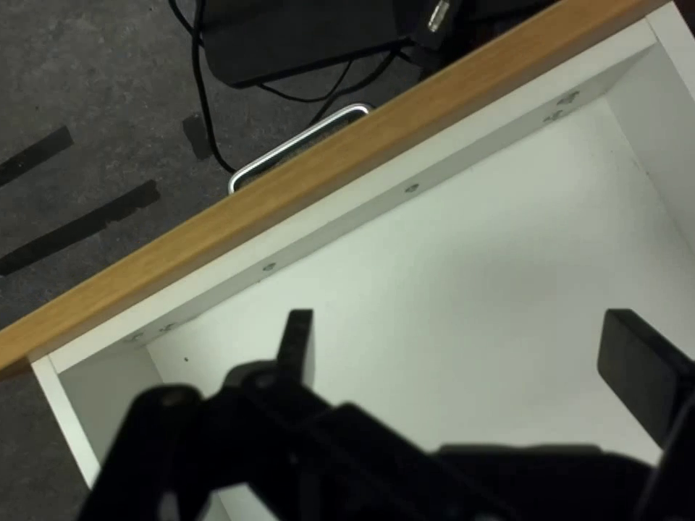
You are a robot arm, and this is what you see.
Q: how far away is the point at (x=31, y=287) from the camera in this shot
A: about 131.4 cm
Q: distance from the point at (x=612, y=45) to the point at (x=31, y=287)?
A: about 140.9 cm
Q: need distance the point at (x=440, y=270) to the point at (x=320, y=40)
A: about 16.8 cm
